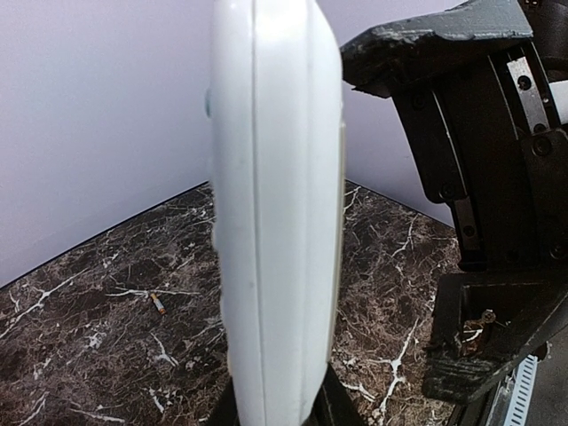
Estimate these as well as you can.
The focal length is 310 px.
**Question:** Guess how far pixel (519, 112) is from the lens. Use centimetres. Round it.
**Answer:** 9 centimetres.

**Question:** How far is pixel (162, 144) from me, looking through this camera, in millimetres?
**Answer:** 664 millimetres.

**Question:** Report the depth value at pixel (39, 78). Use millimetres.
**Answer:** 389 millimetres.

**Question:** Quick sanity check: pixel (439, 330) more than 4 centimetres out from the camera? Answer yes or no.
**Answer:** Yes.

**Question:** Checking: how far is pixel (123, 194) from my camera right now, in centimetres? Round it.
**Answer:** 63 centimetres.

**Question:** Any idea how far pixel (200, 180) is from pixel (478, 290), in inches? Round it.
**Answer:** 30 inches.

